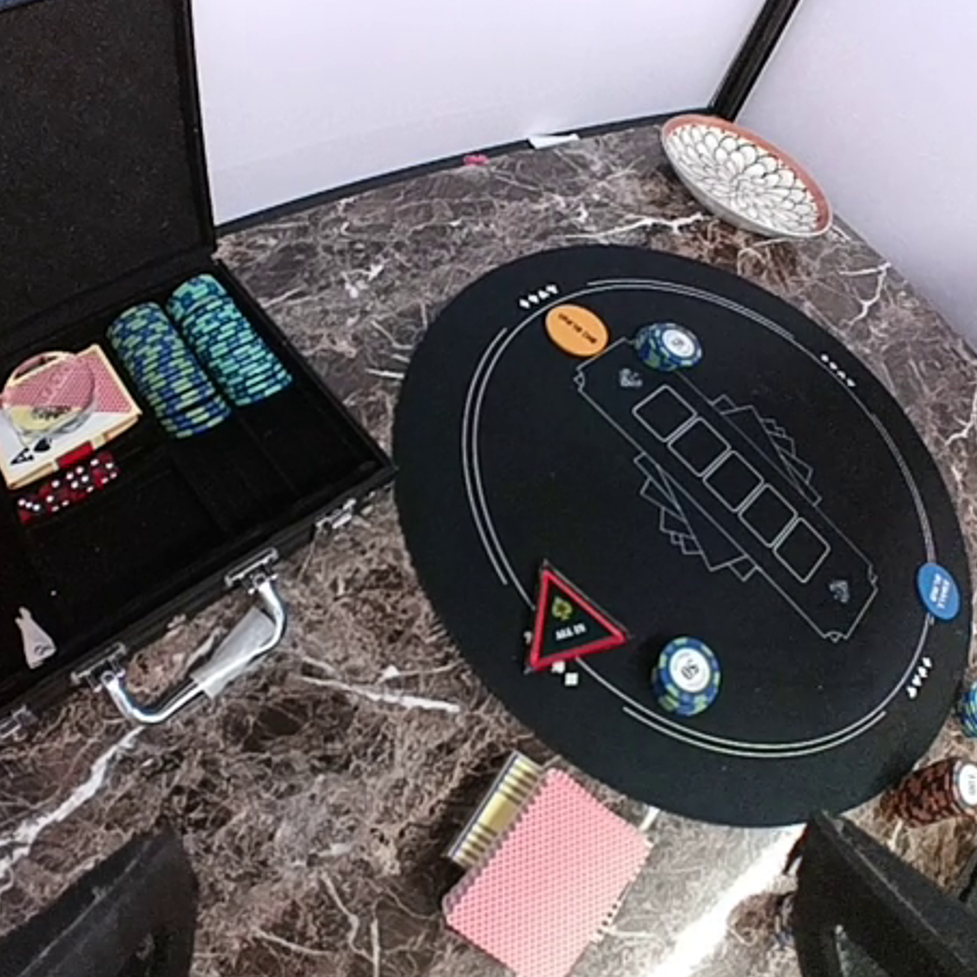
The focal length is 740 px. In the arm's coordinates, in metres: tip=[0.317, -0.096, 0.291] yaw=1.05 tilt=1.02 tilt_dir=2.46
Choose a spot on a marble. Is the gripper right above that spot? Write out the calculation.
Marble: pixel (315, 792)
Where the gripper would land: (350, 901)
Gap right in the image: about -0.019 m
Gap up in the image: about 0.056 m
Image right, in the arm's axes = (cos(yaw), sin(yaw)) = (cos(1.05), sin(1.05)) = (0.498, 0.867)
Image up, in the arm's axes = (-sin(yaw), cos(yaw)) = (-0.867, 0.498)
Move = gap right * image right + gap up * image up = -0.019 * (0.498, 0.867) + 0.056 * (-0.867, 0.498) = (-0.058, 0.011) m
New position = tip + move = (0.317, -0.096) + (-0.058, 0.011) = (0.259, -0.085) m
Length of the move = sqrt((-0.058)^2 + 0.011^2) = 0.059 m
Lined up (within 0.02 m)? 0.059 >= 0.02, so no
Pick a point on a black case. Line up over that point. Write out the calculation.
Black case: pixel (9, 177)
Where the gripper would land: (350, 901)
Gap right in the image: about -0.238 m
Gap up in the image: about 0.325 m
Image right, in the arm's axes = (cos(yaw), sin(yaw)) = (cos(1.05), sin(1.05)) = (0.498, 0.867)
Image up, in the arm's axes = (-sin(yaw), cos(yaw)) = (-0.867, 0.498)
Move = gap right * image right + gap up * image up = -0.238 * (0.498, 0.867) + 0.325 * (-0.867, 0.498) = (-0.400, -0.044) m
New position = tip + move = (0.317, -0.096) + (-0.400, -0.044) = (-0.083, -0.140) m
Length of the move = sqrt((-0.400)^2 + (-0.044)^2) = 0.402 m
Lined up to begin with (within 0.02 m)? 0.402 >= 0.02, so no
